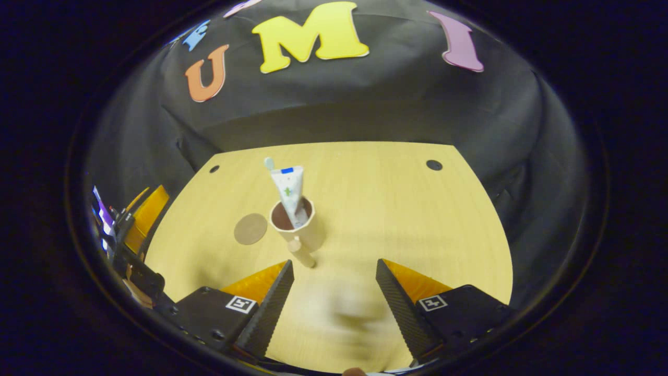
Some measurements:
sensor-to-coaster seen at (251, 228) distance: 34.2 cm
Euclidean distance the coaster seen at (251, 228) to the desktop seen at (391, 208): 32.1 cm
pixel (205, 166)/the desktop seen at (391, 208) farther from lens: Pixel (205, 166)
depth reading for pixel (326, 122): 53.1 cm
pixel (257, 231) depth estimate: 33.6 cm
nearest to cam (pixel (286, 85)|pixel (223, 237)): Pixel (223, 237)
range to pixel (248, 80): 40.7 cm
